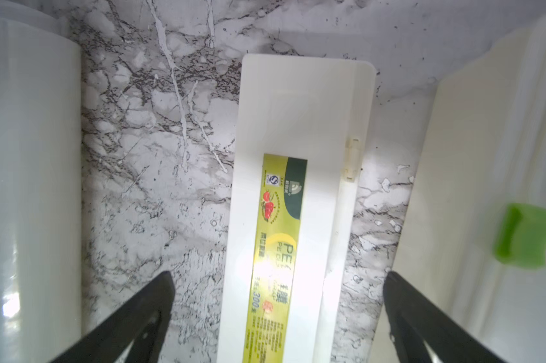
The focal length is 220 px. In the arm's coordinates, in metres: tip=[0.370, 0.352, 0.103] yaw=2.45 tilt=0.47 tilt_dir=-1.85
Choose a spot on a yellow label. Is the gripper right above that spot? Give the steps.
Yellow label: at (280, 200)
Where the gripper would land: (296, 246)
Error right in the image ≈ -0.010 m
Error up in the image ≈ 0.028 m
Image right, in the arm's axes = (cos(yaw), sin(yaw)) = (cos(2.45), sin(2.45)) = (-0.770, 0.638)
Image up, in the arm's axes = (-sin(yaw), cos(yaw)) = (-0.638, -0.770)
Move = error right × image right + error up × image up = -0.010 × (-0.770, 0.638) + 0.028 × (-0.638, -0.770) = (-0.010, -0.028) m
Target = tip + move = (0.370, 0.352) + (-0.010, -0.028) = (0.360, 0.324) m
Length of the move = √((-0.010)² + (-0.028)²) = 0.030 m
Lined up (within 0.02 m)? 0.030 ≥ 0.02, so no
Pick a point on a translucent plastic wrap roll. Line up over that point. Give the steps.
Translucent plastic wrap roll: at (27, 59)
Where the gripper would land: (296, 246)
Error right in the image ≈ -0.205 m
Error up in the image ≈ 0.122 m
Image right, in the arm's axes = (cos(yaw), sin(yaw)) = (cos(2.45), sin(2.45)) = (-0.770, 0.638)
Image up, in the arm's axes = (-sin(yaw), cos(yaw)) = (-0.638, -0.770)
Move = error right × image right + error up × image up = -0.205 × (-0.770, 0.638) + 0.122 × (-0.638, -0.770) = (0.080, -0.225) m
Target = tip + move = (0.370, 0.352) + (0.080, -0.225) = (0.450, 0.127) m
Length of the move = √(0.080² + (-0.225)²) = 0.239 m
Lined up to begin with (within 0.02 m)? 0.239 ≥ 0.02, so no
